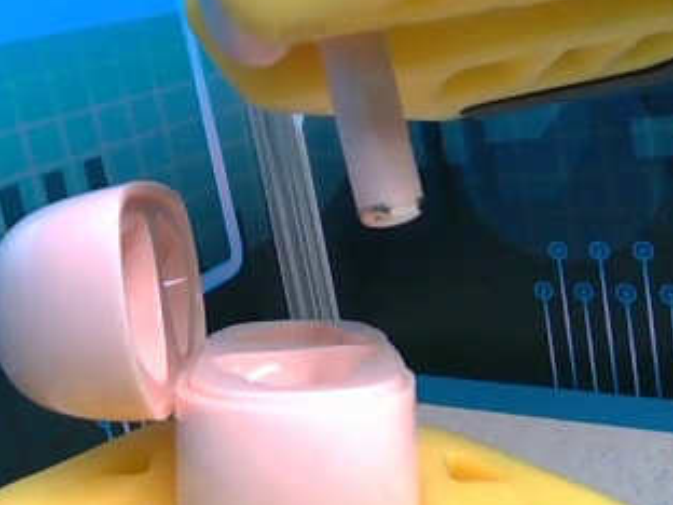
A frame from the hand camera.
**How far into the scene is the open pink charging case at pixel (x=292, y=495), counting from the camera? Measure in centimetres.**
about 6.3 cm

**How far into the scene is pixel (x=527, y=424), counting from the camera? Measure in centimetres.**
about 74.4 cm

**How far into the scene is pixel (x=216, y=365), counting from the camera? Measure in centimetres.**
about 7.2 cm

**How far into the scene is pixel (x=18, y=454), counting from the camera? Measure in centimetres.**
about 63.5 cm

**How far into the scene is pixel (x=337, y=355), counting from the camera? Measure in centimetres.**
about 7.7 cm

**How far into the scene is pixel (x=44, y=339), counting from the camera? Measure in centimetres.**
about 6.5 cm

